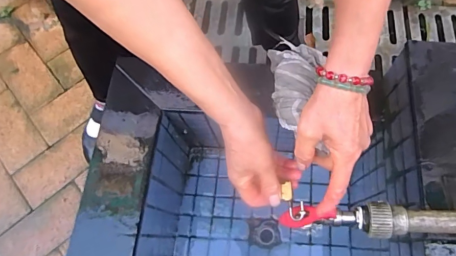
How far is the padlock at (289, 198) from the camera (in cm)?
43.3
